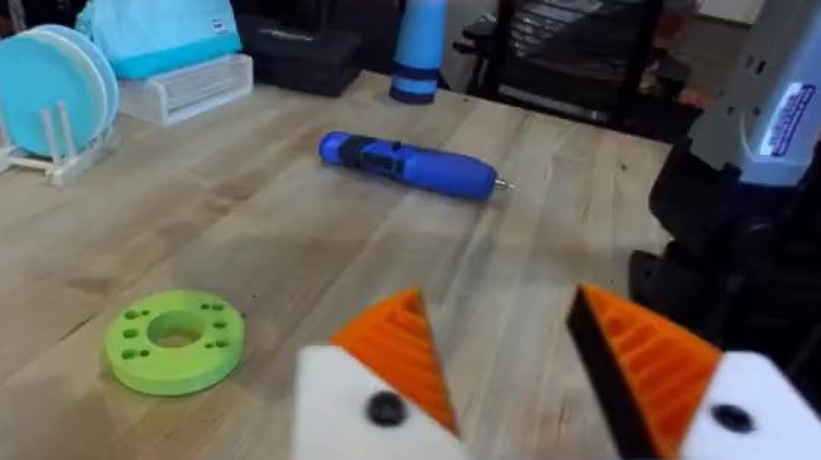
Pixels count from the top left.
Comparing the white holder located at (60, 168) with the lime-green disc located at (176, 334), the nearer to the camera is the lime-green disc.
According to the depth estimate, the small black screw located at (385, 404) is 0.113 m from the camera.
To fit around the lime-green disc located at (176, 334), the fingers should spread 0.088 m.
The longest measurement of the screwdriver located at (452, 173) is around 0.236 m.
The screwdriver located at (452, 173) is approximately 0.042 m in width.
